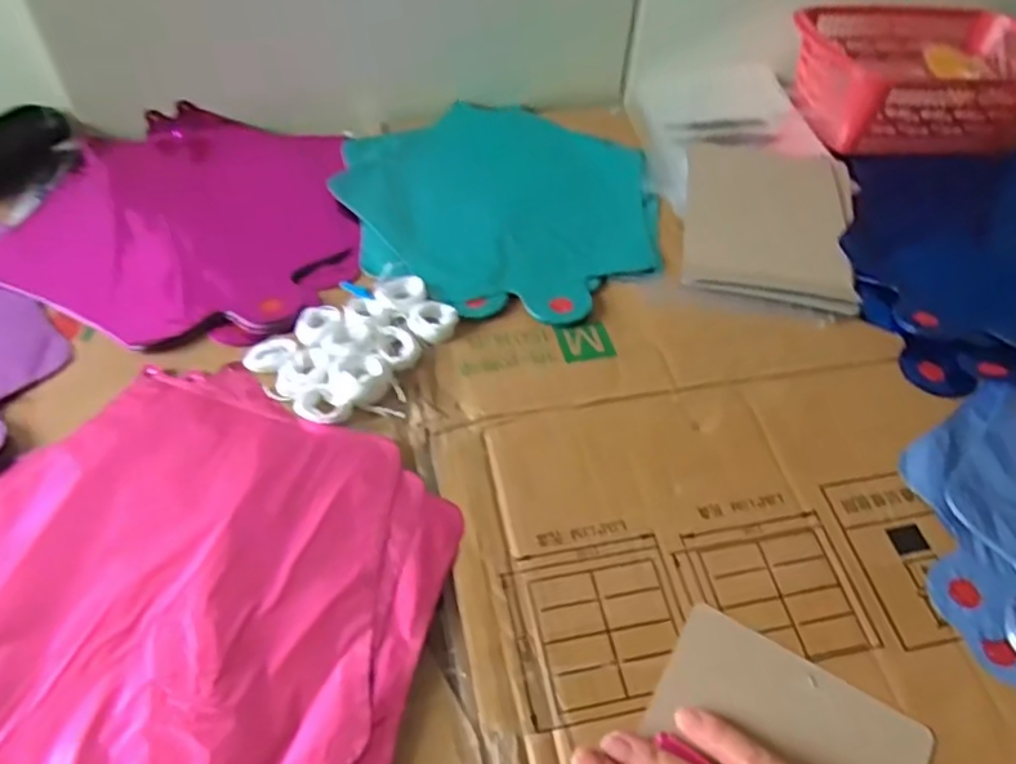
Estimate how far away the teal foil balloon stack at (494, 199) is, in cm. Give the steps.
Endpoints: (329, 189), (657, 214)
Real size: about 24.4 cm
Size in the image = sqrt((657 - 329)^2 + (214 - 189)^2) = 329 px
Focal length: about 740 px
Distance = focal length * real size / size in the image = 740 * 24.4 / 329 = 54.9 cm
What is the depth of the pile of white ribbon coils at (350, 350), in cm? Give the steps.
Endpoints: (242, 362), (459, 318)
Real size: about 13.5 cm
Size in the image = sqrt((459 - 242)^2 + (362 - 318)^2) = 221 px
Distance = focal length * real size / size in the image = 740 * 13.5 / 221 = 45.2 cm
